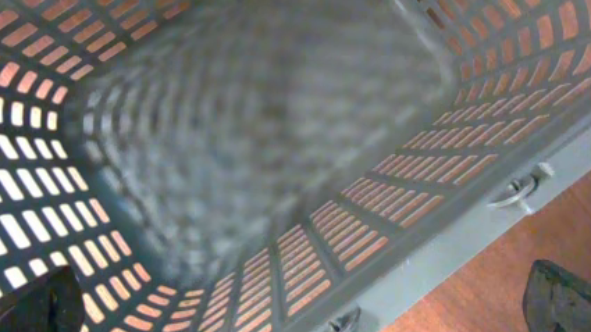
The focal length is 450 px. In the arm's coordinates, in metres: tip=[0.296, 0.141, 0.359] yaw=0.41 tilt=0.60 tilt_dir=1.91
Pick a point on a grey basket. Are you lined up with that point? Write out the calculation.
Grey basket: at (391, 45)
Going straight down, the gripper lands at: (287, 214)
Error right in the image ≈ 0.102 m
Error up in the image ≈ 0.173 m
Image right, in the arm's axes = (cos(yaw), sin(yaw)) = (cos(0.41), sin(0.41)) = (0.917, 0.399)
Image up, in the arm's axes = (-sin(yaw), cos(yaw)) = (-0.399, 0.917)
Move = error right · image right + error up · image up = 0.102 · (0.917, 0.399) + 0.173 · (-0.399, 0.917) = (0.025, 0.199) m
Goal = tip + move = (0.296, 0.141) + (0.025, 0.199) = (0.321, 0.340) m
Distance to move = √(0.025² + 0.199²) = 0.201 m
Lined up (within 0.02 m)? 0.201 ≥ 0.02, so no
